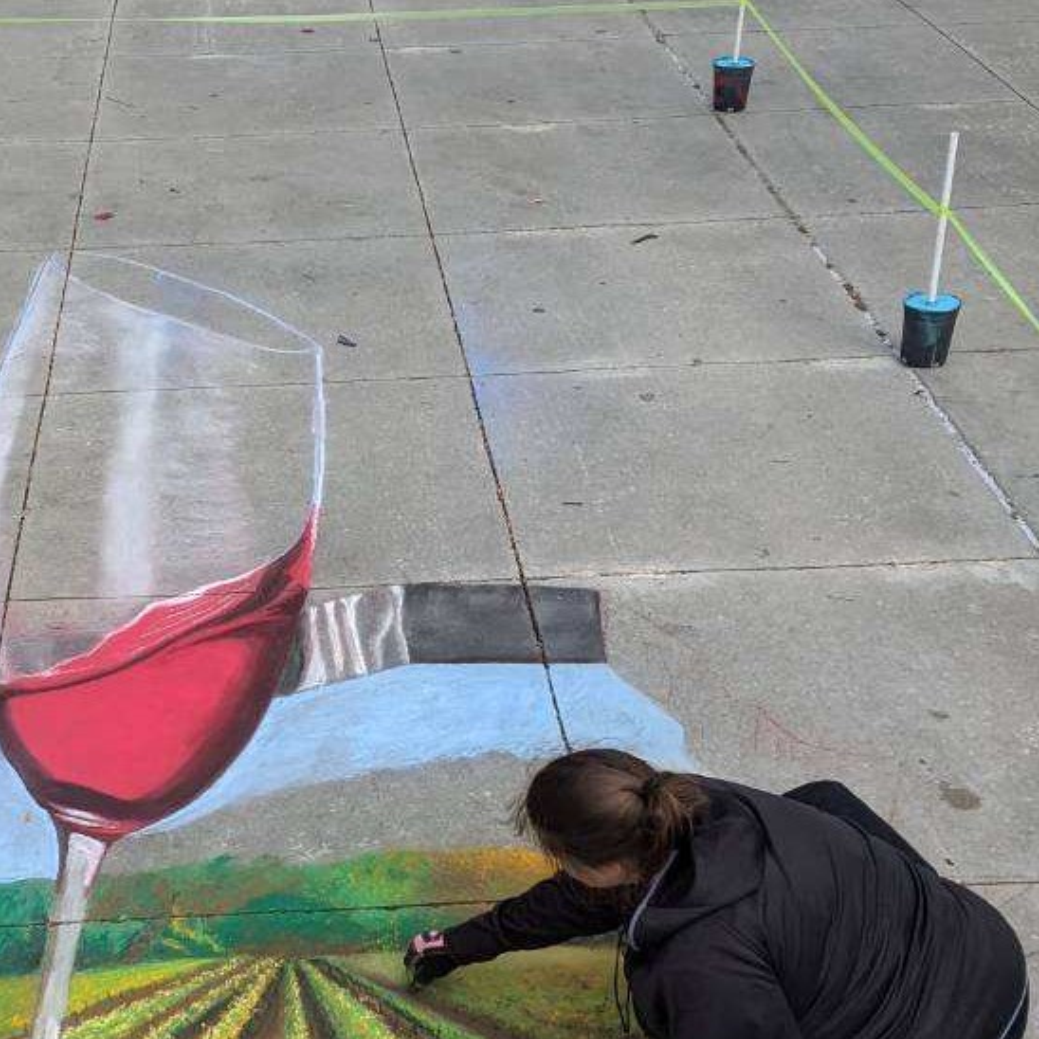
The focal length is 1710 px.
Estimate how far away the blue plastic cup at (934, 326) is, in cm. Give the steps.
Edge pixels: (923, 292), (923, 370)
True size ≈ 26.8 cm
Size in the image = 370 - 292 = 78 px
Depth = focal length * true size / size in the image = 1710 * 26.8 / 78 = 587.5 cm
